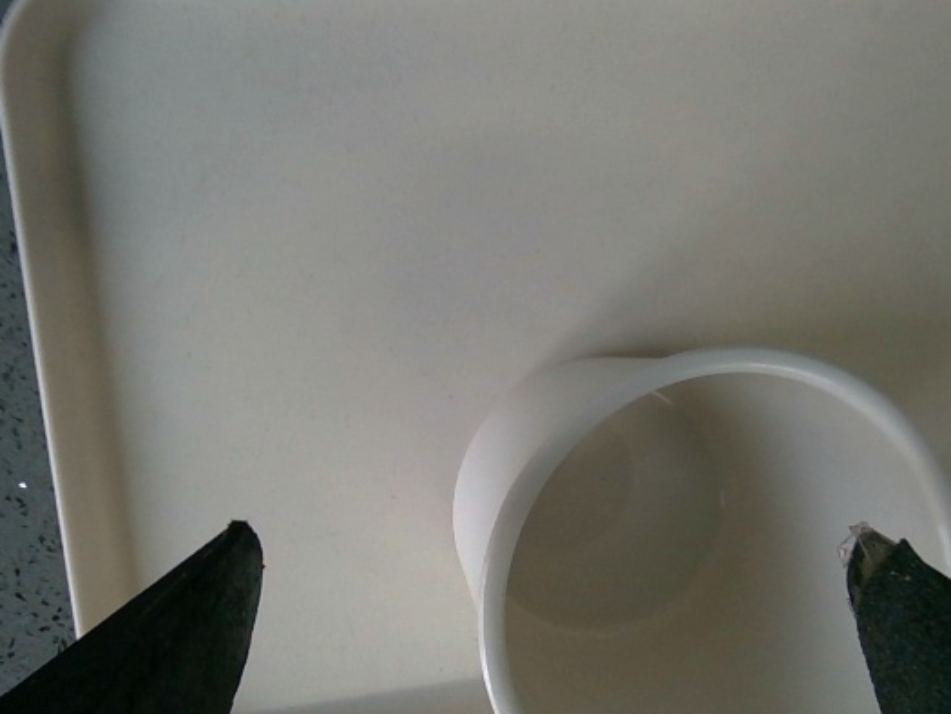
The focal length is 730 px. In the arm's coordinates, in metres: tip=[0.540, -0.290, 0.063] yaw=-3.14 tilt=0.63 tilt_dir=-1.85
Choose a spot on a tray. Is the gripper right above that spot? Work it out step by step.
Tray: pixel (332, 192)
Spot straight below the gripper: (503, 533)
Offset right in the image ≈ -0.031 m
Offset up in the image ≈ 0.085 m
Image right, in the arm's axes = (cos(yaw), sin(yaw)) = (cos(-3.14), sin(-3.14)) = (-1.000, -0.002)
Image up, in the arm's axes = (-sin(yaw), cos(yaw)) = (0.002, -1.000)
Move = offset right × image right + offset up × image up = -0.031 × (-1.000, -0.002) + 0.085 × (0.002, -1.000) = (0.031, -0.085) m
Goal = tip + move = (0.540, -0.290) + (0.031, -0.085) = (0.571, -0.375) m
Distance to move = √(0.031² + (-0.085)²) = 0.090 m
Lined up (within 0.02 m)? 0.090 ≥ 0.02, so no
